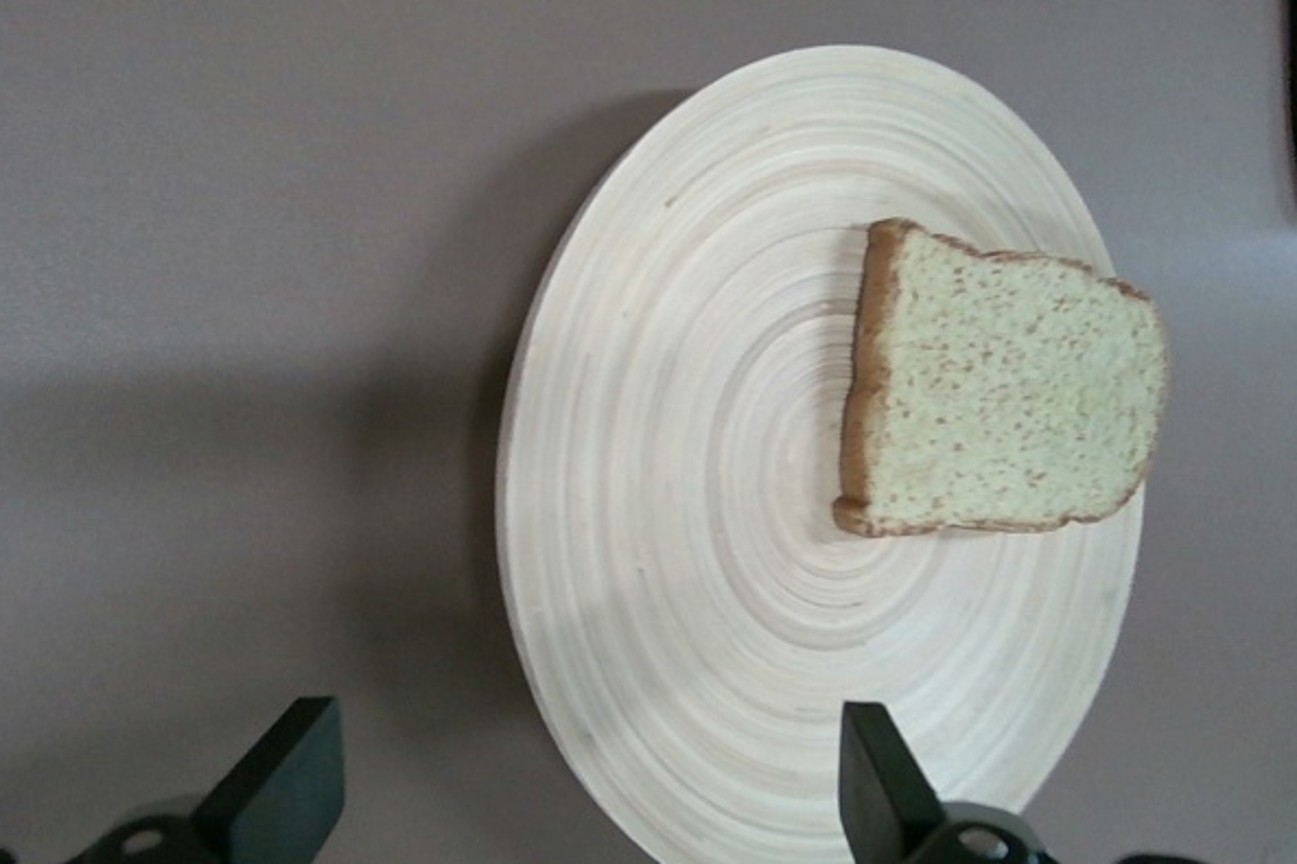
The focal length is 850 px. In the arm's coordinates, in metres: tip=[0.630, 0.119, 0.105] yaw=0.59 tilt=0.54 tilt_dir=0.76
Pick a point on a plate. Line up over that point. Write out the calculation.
Plate: at (705, 622)
Going straight down, the gripper lands at: (429, 639)
Offset right in the image ≈ 0.091 m
Offset up in the image ≈ -0.003 m
Image right, in the arm's axes = (cos(yaw), sin(yaw)) = (cos(0.59), sin(0.59)) = (0.831, 0.556)
Image up, in the arm's axes = (-sin(yaw), cos(yaw)) = (-0.556, 0.831)
Move = offset right * image right + offset up * image up = 0.091 * (0.831, 0.556) + (-0.003) * (-0.556, 0.831) = (0.077, 0.048) m
Target = tip + move = (0.630, 0.119) + (0.077, 0.048) = (0.707, 0.167) m
Length of the move = sqrt(0.077^2 + 0.048^2) = 0.091 m
Lined up to begin with (within 0.02 m)? 0.091 >= 0.02, so no
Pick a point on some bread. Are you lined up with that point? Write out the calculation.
Bread: at (1002, 381)
Going straight down, the gripper lands at: (429, 639)
Offset right in the image ≈ 0.215 m
Offset up in the image ≈ 0.079 m
Image right, in the arm's axes = (cos(yaw), sin(yaw)) = (cos(0.59), sin(0.59)) = (0.831, 0.556)
Image up, in the arm's axes = (-sin(yaw), cos(yaw)) = (-0.556, 0.831)
Move = offset right * image right + offset up * image up = 0.215 * (0.831, 0.556) + 0.079 * (-0.556, 0.831) = (0.135, 0.185) m
Target = tip + move = (0.630, 0.119) + (0.135, 0.185) = (0.765, 0.304) m
Length of the move = sqrt(0.135^2 + 0.185^2) = 0.229 m
Lined up (within 0.02 m)? 0.229 >= 0.02, so no
